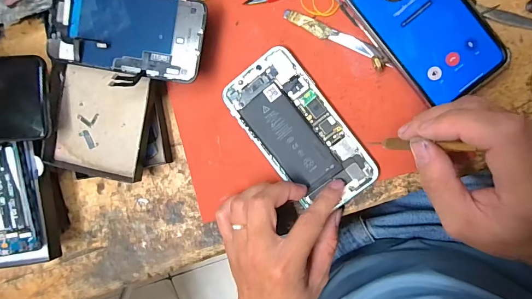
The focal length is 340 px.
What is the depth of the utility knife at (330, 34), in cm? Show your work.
Edges: (284, 13), (377, 55)
Actual size across the view ≈ 9.1 cm
Size in pixels = √((377 − 284)² + (55 − 13)²) = 102 px
Distance from the camera = focal length × actual size ÷ size in pixels = 340 × 9.1 ÷ 102 = 30.3 cm
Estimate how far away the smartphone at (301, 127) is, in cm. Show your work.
Edges: (248, 66), (351, 199)
Actual size across the view ≈ 15.2 cm
Size in pixels = √((351 − 248)² + (199 − 66)²) = 168 px
Distance from the camera = focal length × actual size ÷ size in pixels = 340 × 15.2 ÷ 168 = 30.8 cm
